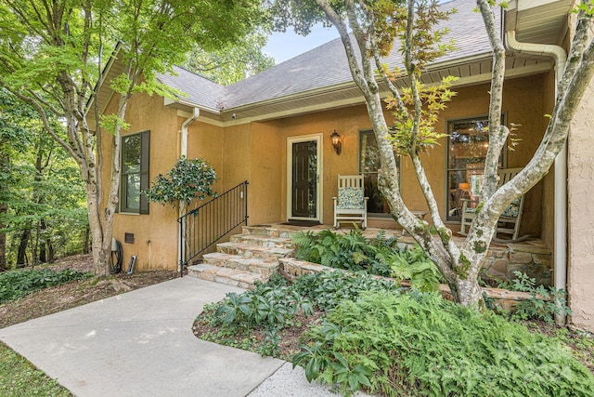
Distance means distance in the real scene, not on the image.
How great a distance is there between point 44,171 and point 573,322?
13.2m

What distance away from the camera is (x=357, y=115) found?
225 inches

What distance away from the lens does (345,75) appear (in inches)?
186

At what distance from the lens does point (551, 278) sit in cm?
303

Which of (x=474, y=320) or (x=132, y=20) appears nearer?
(x=474, y=320)

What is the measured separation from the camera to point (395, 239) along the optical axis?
13.5ft

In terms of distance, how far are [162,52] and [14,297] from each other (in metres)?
4.50

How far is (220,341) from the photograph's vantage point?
2568 mm

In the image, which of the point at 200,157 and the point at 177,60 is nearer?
the point at 177,60

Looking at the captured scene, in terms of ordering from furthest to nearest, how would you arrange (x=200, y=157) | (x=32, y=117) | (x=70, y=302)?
(x=32, y=117) → (x=200, y=157) → (x=70, y=302)

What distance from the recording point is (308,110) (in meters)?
5.26

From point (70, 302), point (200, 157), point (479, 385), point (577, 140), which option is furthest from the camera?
point (200, 157)

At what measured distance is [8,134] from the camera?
6789 mm

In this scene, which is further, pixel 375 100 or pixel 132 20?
pixel 132 20

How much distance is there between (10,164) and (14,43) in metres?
5.17

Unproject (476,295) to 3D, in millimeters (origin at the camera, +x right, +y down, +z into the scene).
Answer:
(1613, 867, 2527)

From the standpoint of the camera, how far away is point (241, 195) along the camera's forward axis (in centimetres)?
591

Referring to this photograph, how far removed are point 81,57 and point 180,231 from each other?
3135 millimetres

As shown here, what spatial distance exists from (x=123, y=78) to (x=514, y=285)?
5855 mm

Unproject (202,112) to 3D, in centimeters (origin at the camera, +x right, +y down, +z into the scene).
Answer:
(-193, -175, 577)

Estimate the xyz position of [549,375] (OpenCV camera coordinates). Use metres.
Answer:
(1.50, 1.05, 1.67)

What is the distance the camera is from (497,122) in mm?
2529

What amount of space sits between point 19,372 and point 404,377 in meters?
2.90
